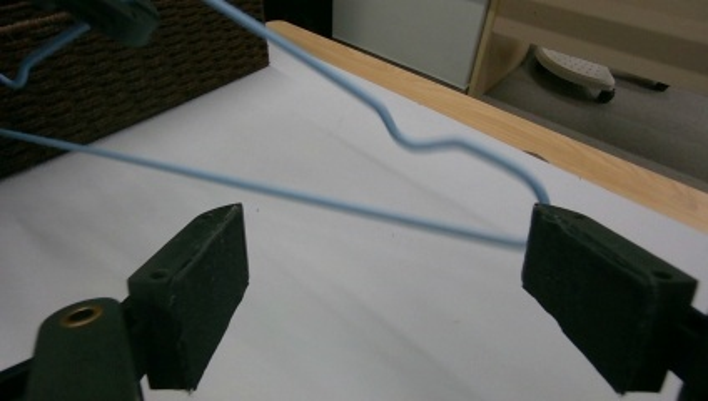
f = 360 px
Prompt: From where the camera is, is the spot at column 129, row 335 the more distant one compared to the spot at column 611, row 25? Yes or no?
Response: no

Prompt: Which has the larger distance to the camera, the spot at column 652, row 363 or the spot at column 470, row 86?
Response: My answer is the spot at column 470, row 86.

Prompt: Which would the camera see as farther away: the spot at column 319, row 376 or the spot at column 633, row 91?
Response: Probably the spot at column 633, row 91.

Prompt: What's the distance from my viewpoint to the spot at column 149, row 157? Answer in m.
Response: Roughly 0.382 m from the viewpoint.

